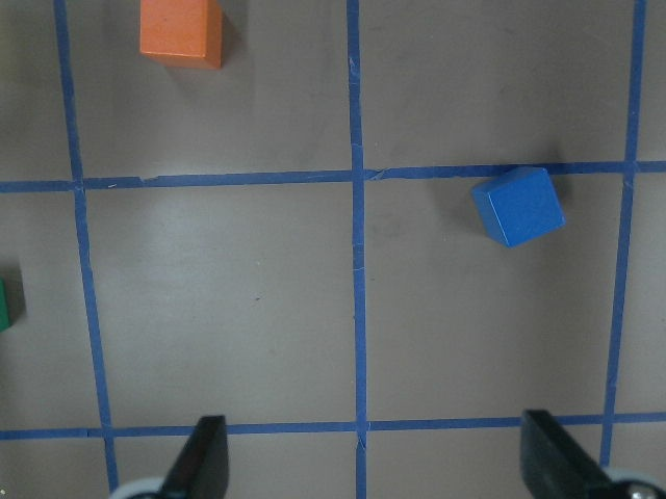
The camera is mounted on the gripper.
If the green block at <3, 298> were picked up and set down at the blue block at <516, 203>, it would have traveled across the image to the right.
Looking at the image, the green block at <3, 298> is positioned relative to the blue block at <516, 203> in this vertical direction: down.
